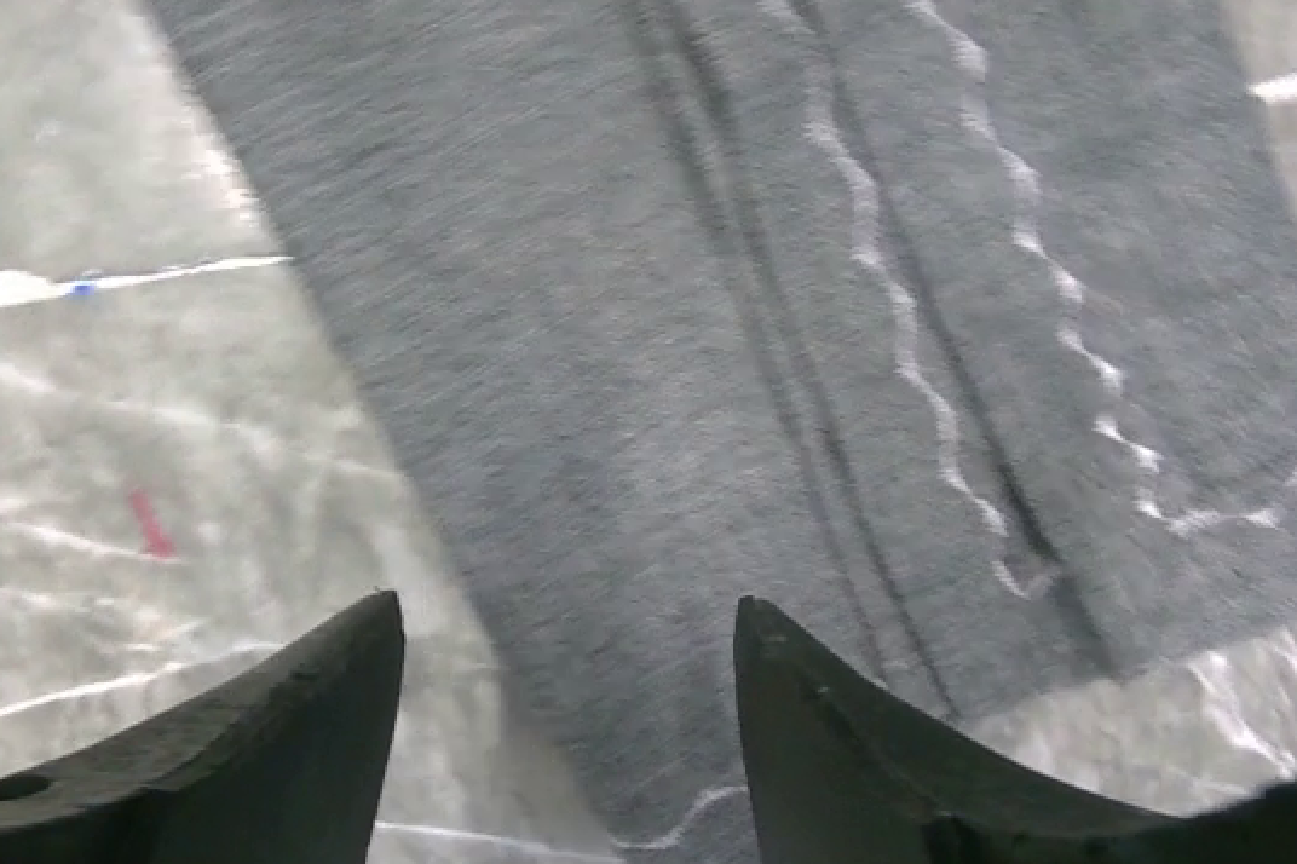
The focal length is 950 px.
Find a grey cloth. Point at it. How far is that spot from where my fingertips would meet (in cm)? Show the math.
Where the fingertips would meet: at (563, 621), depth: about 14.9 cm
Grey cloth: at (850, 277), depth: about 18.3 cm
Forward = object depth - fingertip depth = 18.3 - 14.9 = 3.4 cm
Right of the fingertips: about 5.4 cm
Down from the fingertips: about -6.2 cm
Straight-line distance = sqrt(forward^2 + right^2 + down^2) = sqrt(3.4^2 + 5.4^2 + (-6.2)^2) = 8.9 cm
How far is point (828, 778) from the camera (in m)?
0.086
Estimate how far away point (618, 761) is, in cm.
19.5
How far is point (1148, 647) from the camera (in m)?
0.171
